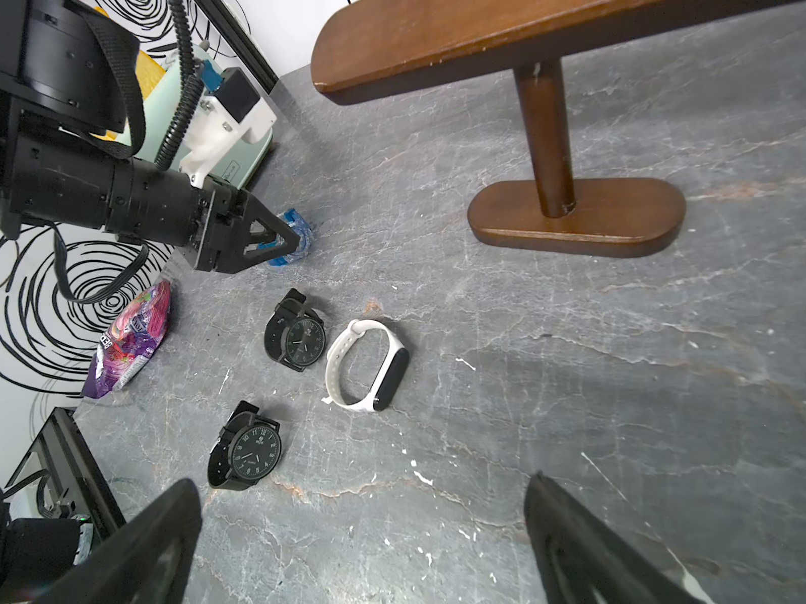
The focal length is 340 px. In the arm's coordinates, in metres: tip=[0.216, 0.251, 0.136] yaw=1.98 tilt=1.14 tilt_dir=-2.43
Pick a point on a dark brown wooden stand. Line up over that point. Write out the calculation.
Dark brown wooden stand: pixel (598, 217)
Spot straight below the gripper: (497, 517)
Error right in the image ≈ 0.096 m
Error up in the image ≈ 0.146 m
Image right, in the arm's axes = (cos(yaw), sin(yaw)) = (cos(1.98), sin(1.98)) = (-0.398, 0.917)
Image up, in the arm's axes = (-sin(yaw), cos(yaw)) = (-0.917, -0.398)
Move = error right × image right + error up × image up = 0.096 × (-0.398, 0.917) + 0.146 × (-0.917, -0.398) = (-0.172, 0.030) m
Target = tip + move = (0.216, 0.251) + (-0.172, 0.030) = (0.044, 0.281) m
Distance to move = √((-0.172)² + 0.030²) = 0.175 m
Lined up already (within 0.02 m)? 0.175 ≥ 0.02, so no
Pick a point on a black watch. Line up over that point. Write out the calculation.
Black watch: pixel (246, 454)
Spot straight below the gripper: (497, 517)
Error right in the image ≈ -0.172 m
Error up in the image ≈ 0.041 m
Image right, in the arm's axes = (cos(yaw), sin(yaw)) = (cos(1.98), sin(1.98)) = (-0.398, 0.917)
Image up, in the arm's axes = (-sin(yaw), cos(yaw)) = (-0.917, -0.398)
Move = error right × image right + error up × image up = -0.172 × (-0.398, 0.917) + 0.041 × (-0.917, -0.398) = (0.031, -0.174) m
Target = tip + move = (0.216, 0.251) + (0.031, -0.174) = (0.247, 0.077) m
Distance to move = √(0.031² + (-0.174)²) = 0.177 m
Lined up already (within 0.02 m)? 0.177 ≥ 0.02, so no
